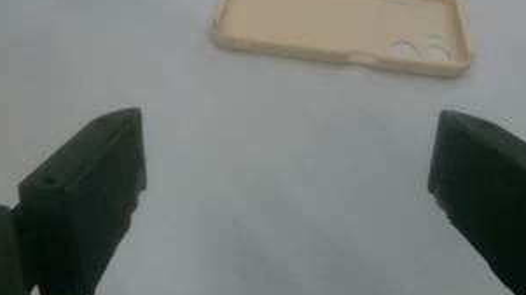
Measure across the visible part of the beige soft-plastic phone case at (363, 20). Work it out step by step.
Actual size ≈ 16.5 cm
Edge pixels: (222, 3), (466, 34)
Size in pixels = sqrt((466 - 222)^2 + (34 - 3)^2) = 246 px
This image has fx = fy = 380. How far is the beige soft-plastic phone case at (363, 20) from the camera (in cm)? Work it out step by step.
Distance from the camera = focal length * actual size / size in pixels = 380 * 16.5 / 246 = 25.5 cm
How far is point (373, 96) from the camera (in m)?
0.225
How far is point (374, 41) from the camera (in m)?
0.250
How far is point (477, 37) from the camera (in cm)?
25.3
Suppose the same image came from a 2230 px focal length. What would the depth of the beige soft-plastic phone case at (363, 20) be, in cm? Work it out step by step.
Distance from the camera = focal length * actual size / size in pixels = 2230 * 16.5 / 246 = 149.6 cm
